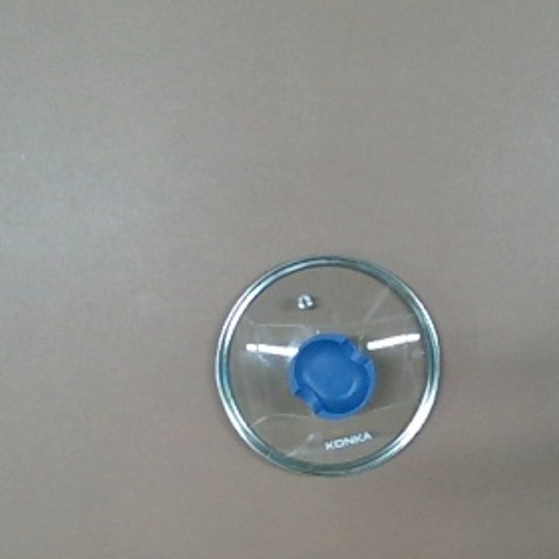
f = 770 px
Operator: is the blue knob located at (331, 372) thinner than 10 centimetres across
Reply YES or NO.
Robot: YES
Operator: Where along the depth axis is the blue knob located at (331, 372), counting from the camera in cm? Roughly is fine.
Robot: 55
